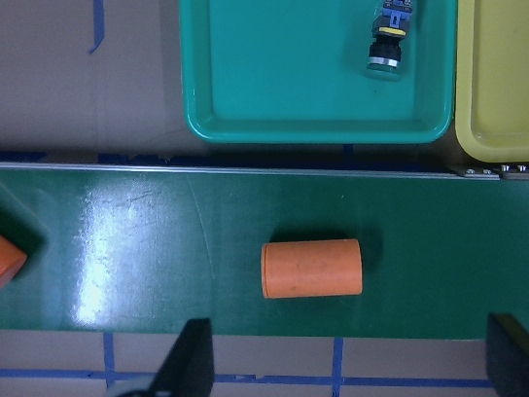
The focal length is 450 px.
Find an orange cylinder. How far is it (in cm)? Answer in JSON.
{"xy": [323, 268], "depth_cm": 37.0}
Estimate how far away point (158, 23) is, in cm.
43.2
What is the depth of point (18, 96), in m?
0.441
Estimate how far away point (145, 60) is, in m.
0.437
